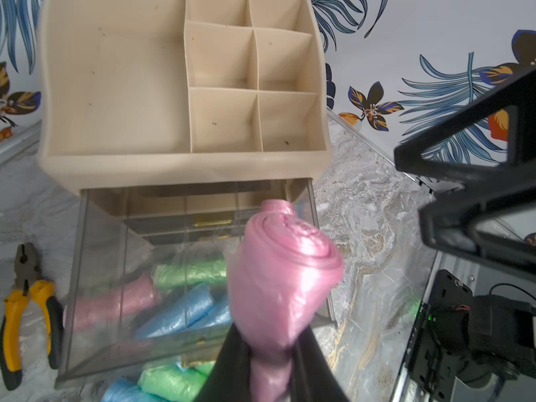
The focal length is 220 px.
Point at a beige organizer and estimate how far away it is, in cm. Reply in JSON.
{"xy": [235, 94], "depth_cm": 18.1}
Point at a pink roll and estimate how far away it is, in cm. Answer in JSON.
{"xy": [94, 310], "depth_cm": 16.3}
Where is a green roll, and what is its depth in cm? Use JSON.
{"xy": [204, 271], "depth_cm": 33.6}
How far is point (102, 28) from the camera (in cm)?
20.9
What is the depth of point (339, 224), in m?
0.45
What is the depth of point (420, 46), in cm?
41.3
